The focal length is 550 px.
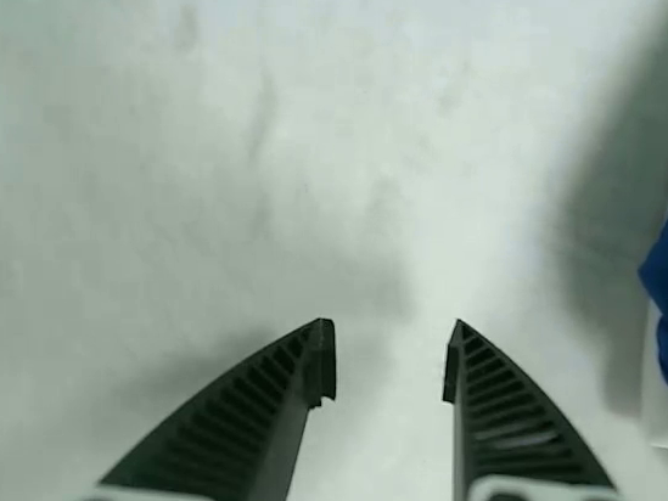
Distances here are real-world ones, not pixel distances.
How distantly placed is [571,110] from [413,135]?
0.151 ft

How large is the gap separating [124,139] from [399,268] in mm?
73

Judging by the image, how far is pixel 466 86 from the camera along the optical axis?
0.145 m

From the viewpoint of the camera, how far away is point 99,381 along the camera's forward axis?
129 millimetres

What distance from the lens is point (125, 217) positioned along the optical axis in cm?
13.2

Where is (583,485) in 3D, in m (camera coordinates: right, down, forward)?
(0.036, 0.034, 0.077)

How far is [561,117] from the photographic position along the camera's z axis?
148 millimetres

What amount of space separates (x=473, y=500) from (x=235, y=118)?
0.101 metres

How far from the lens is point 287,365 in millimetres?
114

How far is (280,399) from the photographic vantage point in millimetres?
104

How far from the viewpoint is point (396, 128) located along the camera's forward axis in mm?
142

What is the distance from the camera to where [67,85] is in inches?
5.19

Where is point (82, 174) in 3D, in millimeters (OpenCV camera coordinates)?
(-58, -18, 131)

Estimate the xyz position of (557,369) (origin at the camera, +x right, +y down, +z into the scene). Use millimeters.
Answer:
(60, 32, 144)

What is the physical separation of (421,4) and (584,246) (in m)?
0.078

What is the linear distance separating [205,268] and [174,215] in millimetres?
14

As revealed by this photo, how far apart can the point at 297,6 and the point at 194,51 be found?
28 millimetres

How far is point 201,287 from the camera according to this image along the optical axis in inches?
5.25
